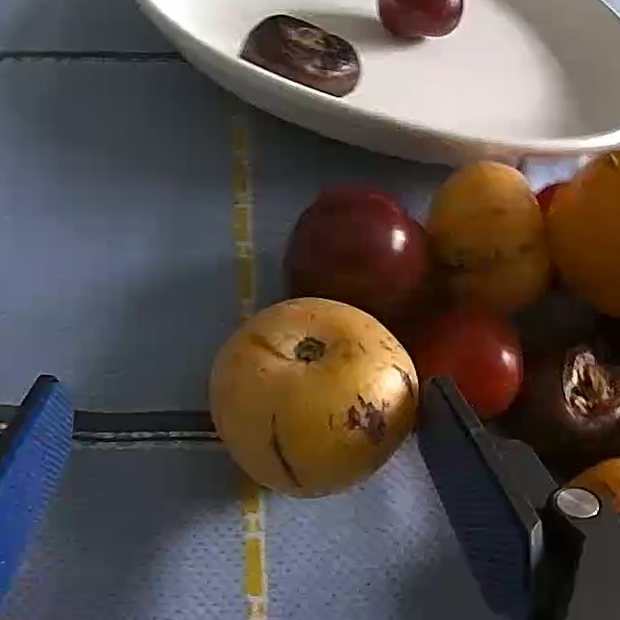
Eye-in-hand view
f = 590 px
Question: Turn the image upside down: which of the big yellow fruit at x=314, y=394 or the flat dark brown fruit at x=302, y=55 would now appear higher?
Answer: the big yellow fruit

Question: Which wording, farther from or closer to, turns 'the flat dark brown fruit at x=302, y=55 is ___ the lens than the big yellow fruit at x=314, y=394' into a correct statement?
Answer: farther from

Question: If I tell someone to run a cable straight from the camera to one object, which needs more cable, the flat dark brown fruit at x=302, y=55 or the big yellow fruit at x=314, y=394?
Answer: the flat dark brown fruit

